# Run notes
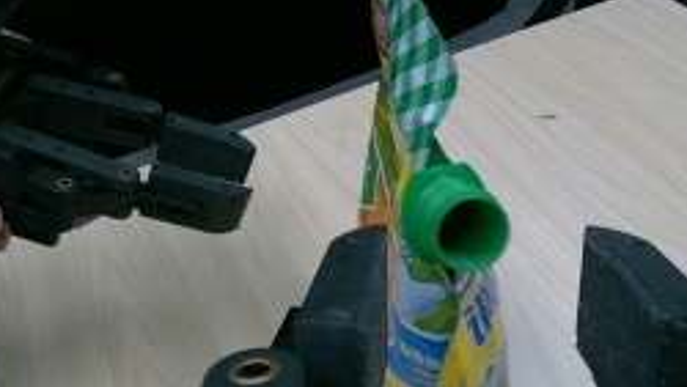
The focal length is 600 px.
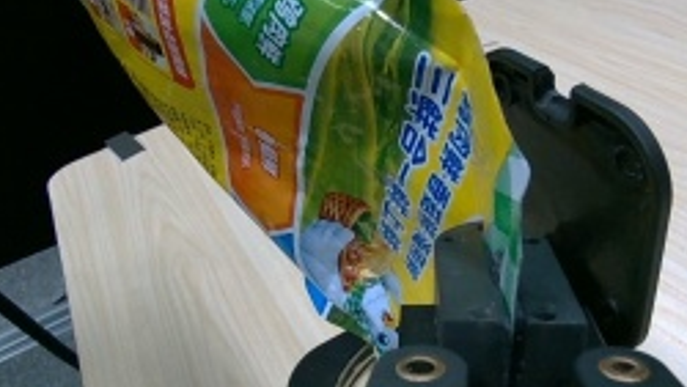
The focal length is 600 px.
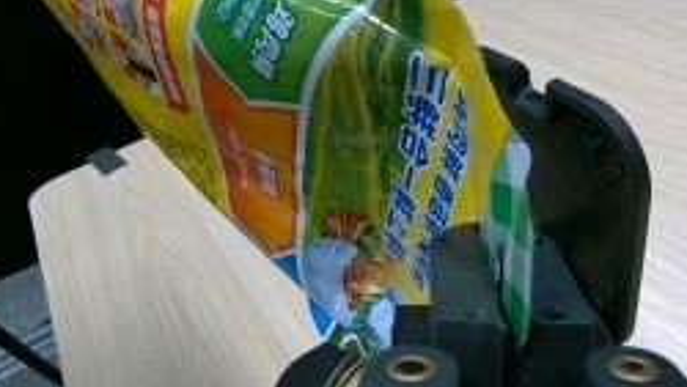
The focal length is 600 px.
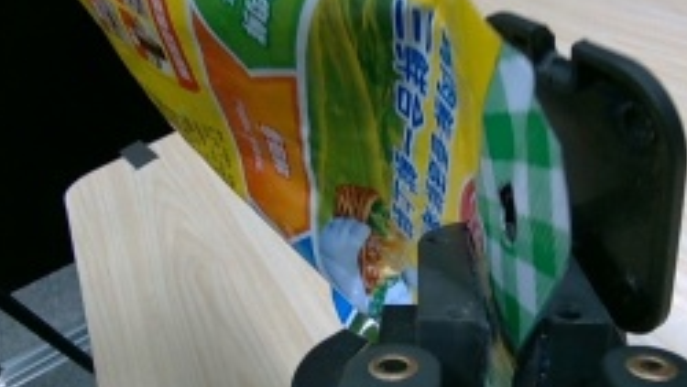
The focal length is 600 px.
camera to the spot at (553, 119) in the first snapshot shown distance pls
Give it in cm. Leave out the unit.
42.8
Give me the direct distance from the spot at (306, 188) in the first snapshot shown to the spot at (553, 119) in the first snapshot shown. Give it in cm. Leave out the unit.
18.7
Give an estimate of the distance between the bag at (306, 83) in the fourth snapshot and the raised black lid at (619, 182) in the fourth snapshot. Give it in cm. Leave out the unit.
6.9
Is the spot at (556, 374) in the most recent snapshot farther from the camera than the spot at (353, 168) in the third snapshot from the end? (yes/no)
No
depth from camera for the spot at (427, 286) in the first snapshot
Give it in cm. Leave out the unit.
14.6
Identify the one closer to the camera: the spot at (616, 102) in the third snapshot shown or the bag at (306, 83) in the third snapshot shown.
bag at (306, 83) in the third snapshot shown
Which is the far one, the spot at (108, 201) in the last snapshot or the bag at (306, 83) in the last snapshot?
spot at (108, 201) in the last snapshot
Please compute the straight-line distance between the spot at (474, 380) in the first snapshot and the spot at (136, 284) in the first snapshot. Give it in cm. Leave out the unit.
24.3
